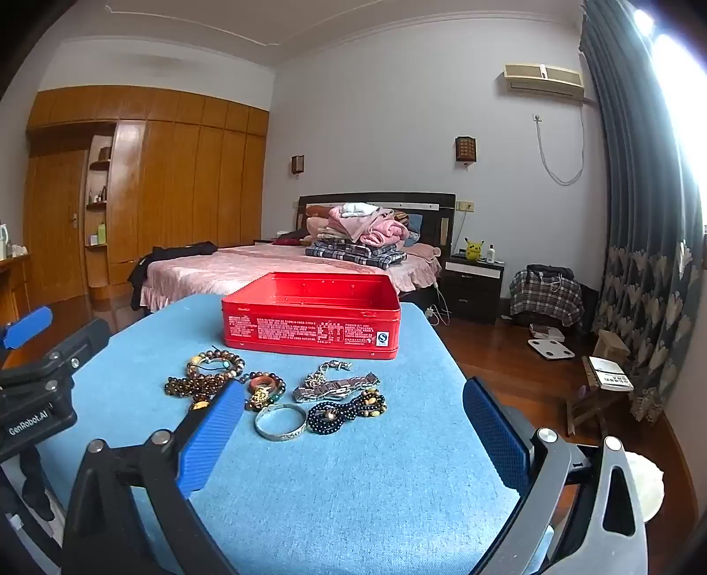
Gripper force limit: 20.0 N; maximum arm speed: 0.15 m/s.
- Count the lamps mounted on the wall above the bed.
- There are two wall lamps.
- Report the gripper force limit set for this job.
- 20.0 N
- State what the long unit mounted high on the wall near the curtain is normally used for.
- Cooling or heating the room
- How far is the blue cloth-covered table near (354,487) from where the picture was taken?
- It's roughly 0.16 m from the lens.
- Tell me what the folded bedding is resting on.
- The folded bedding is on the bed.
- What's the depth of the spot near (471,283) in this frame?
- The spot near (471,283) sits about 1.98 m away.
